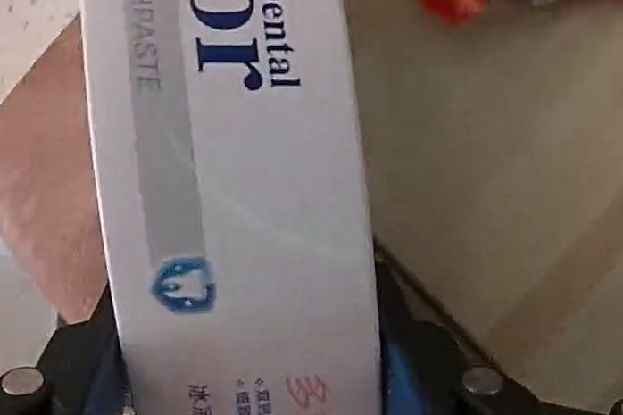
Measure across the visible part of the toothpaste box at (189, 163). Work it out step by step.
Physical span: about 4.5 cm
Edges: (95, 174), (360, 144)
Span in pixels = sqrt((360 - 95)^2 + (174 - 144)^2) = 267 px
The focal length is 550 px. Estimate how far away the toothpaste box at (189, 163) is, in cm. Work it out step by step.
Depth = focal length * physical span / span in pixels = 550 * 4.5 / 267 = 9.3 cm
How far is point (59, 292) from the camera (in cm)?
13.1
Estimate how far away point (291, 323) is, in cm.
8.9
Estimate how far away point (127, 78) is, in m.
0.09
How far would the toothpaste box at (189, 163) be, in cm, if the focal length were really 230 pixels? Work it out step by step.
Depth = focal length * physical span / span in pixels = 230 * 4.5 / 267 = 3.9 cm
